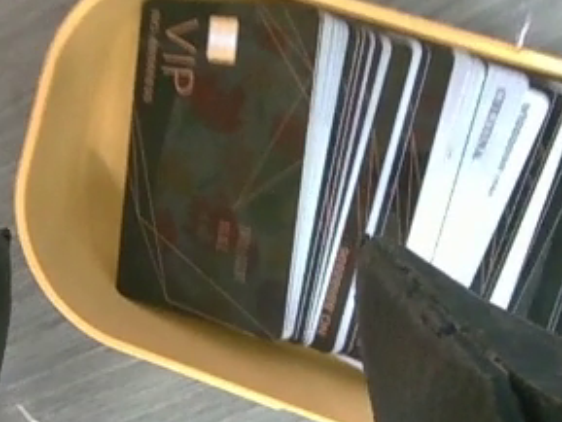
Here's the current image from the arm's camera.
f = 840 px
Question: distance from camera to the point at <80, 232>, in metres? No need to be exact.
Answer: It's 0.24 metres away.

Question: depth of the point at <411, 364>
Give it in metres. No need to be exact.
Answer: Its depth is about 0.11 metres.

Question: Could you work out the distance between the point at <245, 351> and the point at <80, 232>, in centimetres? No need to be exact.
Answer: The distance is about 6 centimetres.

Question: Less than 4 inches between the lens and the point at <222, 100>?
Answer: No

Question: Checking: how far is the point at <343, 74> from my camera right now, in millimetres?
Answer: The depth is 209 millimetres.

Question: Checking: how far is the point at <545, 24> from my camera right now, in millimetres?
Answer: About 227 millimetres.

